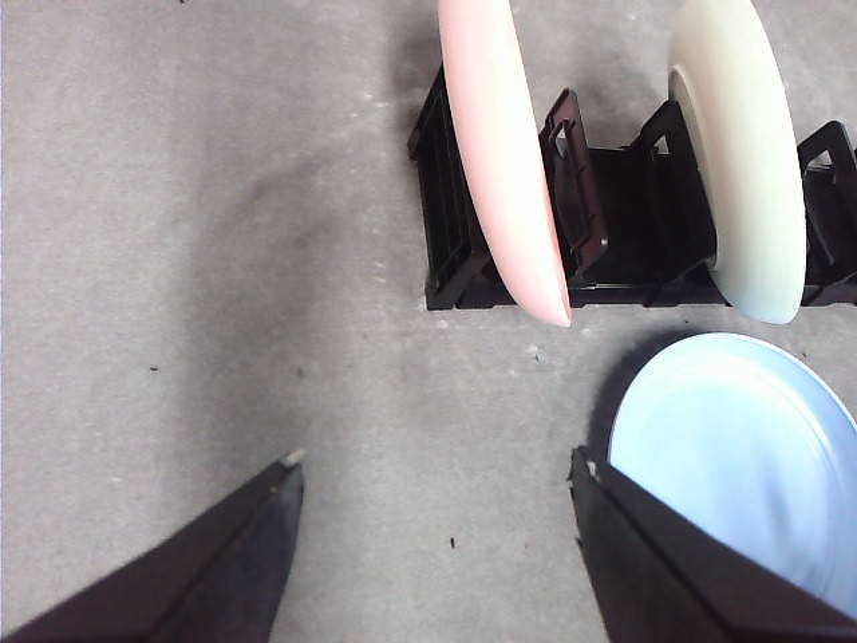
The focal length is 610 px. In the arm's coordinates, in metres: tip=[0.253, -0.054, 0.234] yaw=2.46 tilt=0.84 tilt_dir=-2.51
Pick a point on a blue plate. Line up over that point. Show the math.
Blue plate: at (750, 454)
Spot straight below the gripper: (329, 555)
Error right in the picture ≈ 0.268 m
Error up in the picture ≈ 0.066 m
Picture right, in the arm's axes = (cos(yaw), sin(yaw)) = (cos(2.46), sin(2.46)) = (-0.777, 0.630)
Picture up, in the arm's axes = (-sin(yaw), cos(yaw)) = (-0.630, -0.777)
Move = error right × picture right + error up × picture up = 0.268 × (-0.777, 0.630) + 0.066 × (-0.630, -0.777) = (-0.250, 0.118) m
New position = tip + move = (0.253, -0.054) + (-0.250, 0.118) = (0.003, 0.064) m
Distance to move = √((-0.250)² + 0.118²) = 0.276 m
Lined up before the move (within 0.02 m)? 0.276 ≥ 0.02, so no
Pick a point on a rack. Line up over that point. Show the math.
Rack: at (616, 202)
Spot straight below the gripper: (329, 555)
Error right in the picture ≈ 0.177 m
Error up in the picture ≈ 0.229 m
Picture right, in the arm's axes = (cos(yaw), sin(yaw)) = (cos(2.46), sin(2.46)) = (-0.777, 0.630)
Picture up, in the arm's axes = (-sin(yaw), cos(yaw)) = (-0.630, -0.777)
Move = error right × picture right + error up × picture up = 0.177 × (-0.777, 0.630) + 0.229 × (-0.630, -0.777) = (-0.282, -0.066) m
New position = tip + move = (0.253, -0.054) + (-0.282, -0.066) = (-0.029, -0.120) m
Distance to move = √((-0.282)² + (-0.066)²) = 0.290 m
Lined up before the move (within 0.02 m)? 0.290 ≥ 0.02, so no
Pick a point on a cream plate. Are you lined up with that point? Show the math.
Cream plate: at (743, 161)
Spot straight below the gripper: (329, 555)
Error right in the picture ≈ 0.163 m
Error up in the picture ≈ 0.162 m
Picture right, in the arm's axes = (cos(yaw), sin(yaw)) = (cos(2.46), sin(2.46)) = (-0.777, 0.630)
Picture up, in the arm's axes = (-sin(yaw), cos(yaw)) = (-0.630, -0.777)
Move = error right × picture right + error up × picture up = 0.163 × (-0.777, 0.630) + 0.162 × (-0.630, -0.777) = (-0.229, -0.023) m
New position = tip + move = (0.253, -0.054) + (-0.229, -0.023) = (0.024, -0.077) m
Distance to move = √((-0.229)² + (-0.023)²) = 0.230 m
Lined up (within 0.02 m)? 0.230 ≥ 0.02, so no
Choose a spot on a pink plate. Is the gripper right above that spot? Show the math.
Pink plate: at (504, 161)
Spot straight below the gripper: (329, 555)
Error right in the picture ≈ 0.042 m
Error up in the picture ≈ 0.135 m
Picture right, in the arm's axes = (cos(yaw), sin(yaw)) = (cos(2.46), sin(2.46)) = (-0.777, 0.630)
Picture up, in the arm's axes = (-sin(yaw), cos(yaw)) = (-0.630, -0.777)
Move = error right × picture right + error up × picture up = 0.042 × (-0.777, 0.630) + 0.135 × (-0.630, -0.777) = (-0.118, -0.078) m
New position = tip + move = (0.253, -0.054) + (-0.118, -0.078) = (0.135, -0.132) m
Distance to move = √((-0.118)² + (-0.078)²) = 0.141 m
Lined up (within 0.02 m)? 0.141 ≥ 0.02, so no
